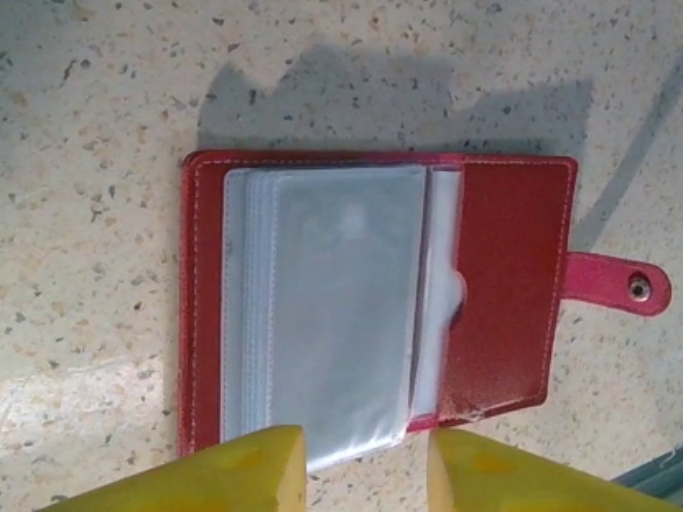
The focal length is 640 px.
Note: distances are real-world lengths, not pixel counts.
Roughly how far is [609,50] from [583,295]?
0.104 meters

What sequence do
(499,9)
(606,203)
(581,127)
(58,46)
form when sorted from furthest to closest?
(606,203)
(581,127)
(499,9)
(58,46)

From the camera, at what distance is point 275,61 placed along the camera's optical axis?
0.589 ft

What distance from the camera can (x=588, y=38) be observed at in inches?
9.93

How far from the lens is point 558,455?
1.009ft

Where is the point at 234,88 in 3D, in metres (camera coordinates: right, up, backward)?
(-0.029, 0.046, -0.174)

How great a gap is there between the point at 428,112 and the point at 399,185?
0.110 feet

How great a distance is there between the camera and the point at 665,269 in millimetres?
327

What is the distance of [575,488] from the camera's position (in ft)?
0.234

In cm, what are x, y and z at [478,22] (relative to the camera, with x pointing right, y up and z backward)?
(4.7, 8.1, -21.7)

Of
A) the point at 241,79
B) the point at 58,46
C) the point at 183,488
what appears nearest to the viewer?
the point at 183,488

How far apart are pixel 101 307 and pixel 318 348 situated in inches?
2.49

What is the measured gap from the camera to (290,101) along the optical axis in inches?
7.27

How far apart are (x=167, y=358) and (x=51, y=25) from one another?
0.298ft

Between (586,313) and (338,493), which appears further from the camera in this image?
(586,313)

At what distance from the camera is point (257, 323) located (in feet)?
0.597

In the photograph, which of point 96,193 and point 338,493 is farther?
point 338,493

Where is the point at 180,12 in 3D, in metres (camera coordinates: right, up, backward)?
(-0.041, 0.062, -0.161)

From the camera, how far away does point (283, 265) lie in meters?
0.181

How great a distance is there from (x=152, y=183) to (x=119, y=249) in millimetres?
19

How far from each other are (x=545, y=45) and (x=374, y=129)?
0.281ft

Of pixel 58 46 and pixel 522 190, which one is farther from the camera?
pixel 522 190

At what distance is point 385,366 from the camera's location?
21.2cm
